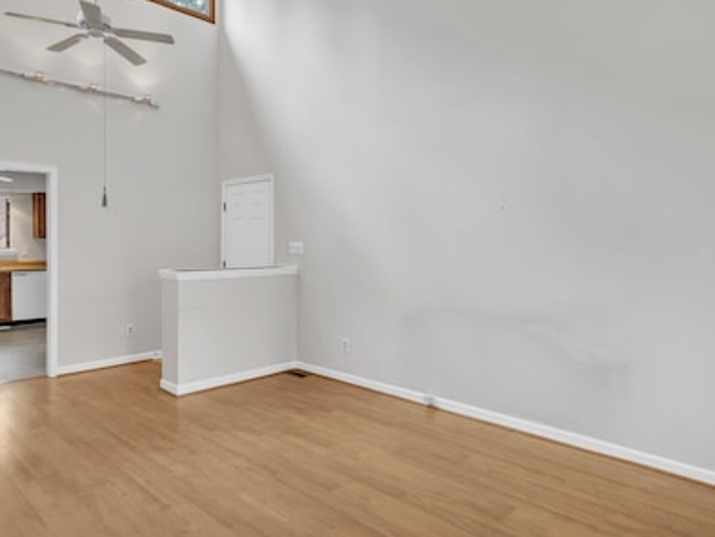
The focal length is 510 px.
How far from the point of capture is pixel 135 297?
18.2 ft

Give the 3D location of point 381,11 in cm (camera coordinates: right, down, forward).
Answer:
(20, -228, 450)

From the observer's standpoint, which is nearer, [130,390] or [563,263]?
[563,263]

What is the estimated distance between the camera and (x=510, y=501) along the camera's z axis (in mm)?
2818

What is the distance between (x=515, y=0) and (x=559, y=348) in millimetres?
2470

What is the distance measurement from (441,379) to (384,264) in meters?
1.09

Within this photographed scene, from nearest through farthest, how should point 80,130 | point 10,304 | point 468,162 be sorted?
point 468,162 < point 80,130 < point 10,304

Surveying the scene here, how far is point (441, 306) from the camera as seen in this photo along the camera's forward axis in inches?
168

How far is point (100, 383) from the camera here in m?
4.75

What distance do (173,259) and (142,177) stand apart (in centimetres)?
100

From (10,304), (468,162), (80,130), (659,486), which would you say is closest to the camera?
(659,486)

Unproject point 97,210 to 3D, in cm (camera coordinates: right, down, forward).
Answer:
(-275, -62, 521)

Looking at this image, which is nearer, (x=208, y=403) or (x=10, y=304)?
(x=208, y=403)

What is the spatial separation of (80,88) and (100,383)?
2.95m

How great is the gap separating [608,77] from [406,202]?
172cm

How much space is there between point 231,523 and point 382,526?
0.73m

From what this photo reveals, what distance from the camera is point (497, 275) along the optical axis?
3.92 m

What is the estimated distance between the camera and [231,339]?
483 cm

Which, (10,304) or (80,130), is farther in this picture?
(10,304)

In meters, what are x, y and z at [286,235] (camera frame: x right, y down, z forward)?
(-0.77, -0.36, 5.45)

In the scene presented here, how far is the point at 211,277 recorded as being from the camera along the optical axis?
465 centimetres

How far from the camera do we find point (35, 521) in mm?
2414

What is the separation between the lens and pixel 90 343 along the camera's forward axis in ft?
17.0
